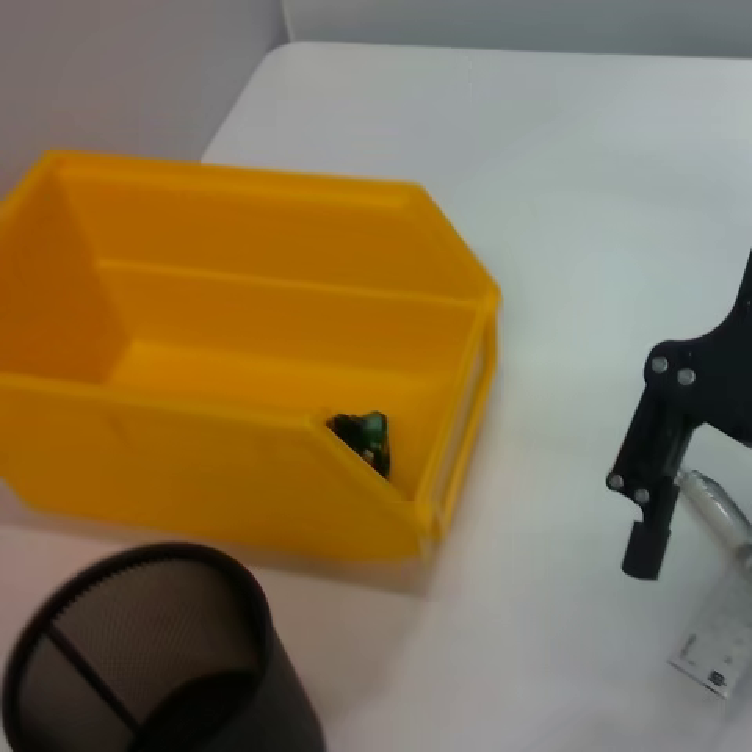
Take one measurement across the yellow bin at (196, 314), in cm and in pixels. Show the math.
Actual span: about 16.7 cm
Opposite edges: (224, 539), (258, 171)
Apparent span = sqrt((258 - 224)^2 + (539 - 171)^2) = 370 px
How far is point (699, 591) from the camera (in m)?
0.416
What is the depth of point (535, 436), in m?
0.477
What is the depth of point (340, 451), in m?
0.347
